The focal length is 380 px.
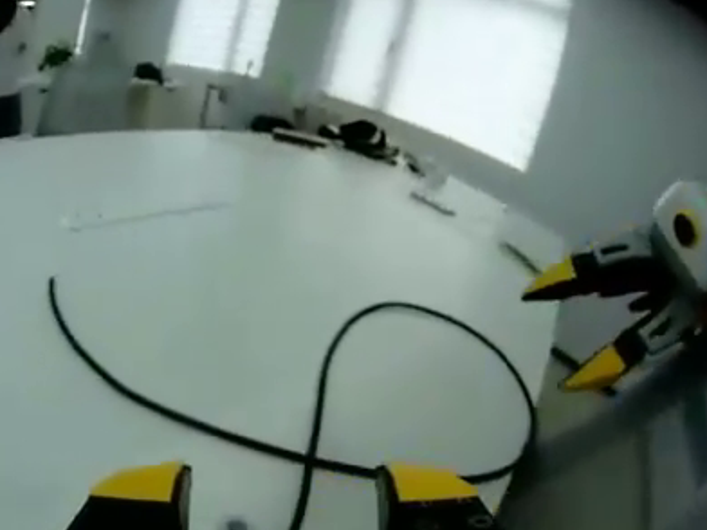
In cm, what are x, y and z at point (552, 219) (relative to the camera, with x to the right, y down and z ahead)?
(126.9, -30.4, 217.1)

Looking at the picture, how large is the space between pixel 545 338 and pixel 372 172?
0.917 m

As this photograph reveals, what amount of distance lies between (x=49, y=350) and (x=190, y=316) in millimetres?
147

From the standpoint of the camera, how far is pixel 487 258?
88.1 cm

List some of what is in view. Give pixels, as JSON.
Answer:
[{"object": "cable", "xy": [316, 419]}]

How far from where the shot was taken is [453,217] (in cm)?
113.3

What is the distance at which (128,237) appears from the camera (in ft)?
1.460

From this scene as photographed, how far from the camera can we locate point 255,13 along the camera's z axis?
2834mm

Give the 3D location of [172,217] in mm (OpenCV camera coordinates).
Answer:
(-275, -78, 537)

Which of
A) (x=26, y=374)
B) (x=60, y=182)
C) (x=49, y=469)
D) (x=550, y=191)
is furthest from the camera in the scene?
(x=550, y=191)

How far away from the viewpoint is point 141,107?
2706 millimetres

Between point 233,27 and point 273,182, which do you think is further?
point 233,27

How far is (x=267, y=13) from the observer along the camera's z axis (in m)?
2.773

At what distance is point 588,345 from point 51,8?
650.0cm

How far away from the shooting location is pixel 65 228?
410 mm

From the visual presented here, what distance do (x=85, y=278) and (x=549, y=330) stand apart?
726mm

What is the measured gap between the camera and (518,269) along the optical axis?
0.904 m

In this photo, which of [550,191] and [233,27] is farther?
[233,27]
